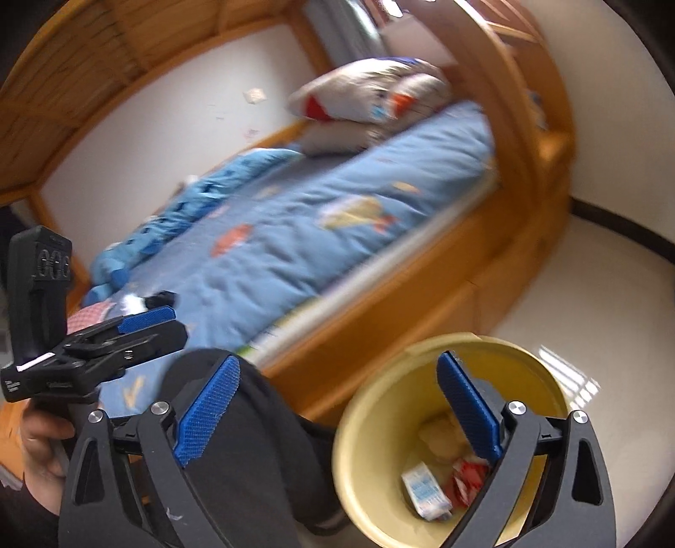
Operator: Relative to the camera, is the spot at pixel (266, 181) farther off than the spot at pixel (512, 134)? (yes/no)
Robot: yes
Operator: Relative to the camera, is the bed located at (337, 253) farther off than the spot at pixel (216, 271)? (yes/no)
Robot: no
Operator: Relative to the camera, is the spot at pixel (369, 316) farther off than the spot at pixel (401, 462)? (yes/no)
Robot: no
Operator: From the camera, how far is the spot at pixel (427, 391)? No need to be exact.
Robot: ~0.38 metres
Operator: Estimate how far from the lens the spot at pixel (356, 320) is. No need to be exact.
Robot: ~0.34 metres
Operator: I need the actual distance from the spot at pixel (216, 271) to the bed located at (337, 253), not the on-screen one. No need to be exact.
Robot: ~0.26 metres
